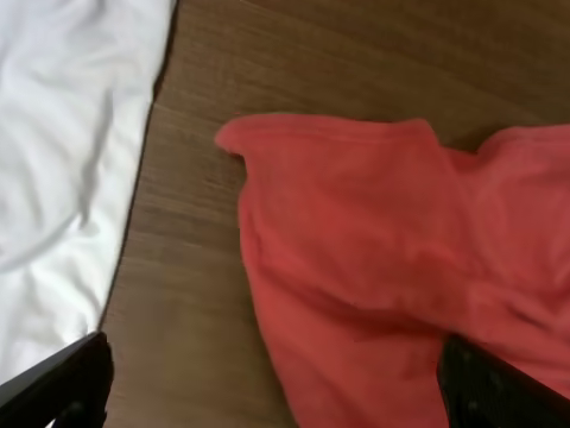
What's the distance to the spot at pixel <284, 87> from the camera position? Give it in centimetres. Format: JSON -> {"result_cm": 22.1}
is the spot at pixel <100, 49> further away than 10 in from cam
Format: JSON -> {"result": false}
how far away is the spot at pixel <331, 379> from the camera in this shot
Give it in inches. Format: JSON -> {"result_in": 8.9}
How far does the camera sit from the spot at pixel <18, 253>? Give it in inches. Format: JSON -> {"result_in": 7.2}
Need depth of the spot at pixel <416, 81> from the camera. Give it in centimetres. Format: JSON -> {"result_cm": 23.8}
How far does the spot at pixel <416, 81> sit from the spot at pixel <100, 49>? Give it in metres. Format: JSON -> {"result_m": 0.180}
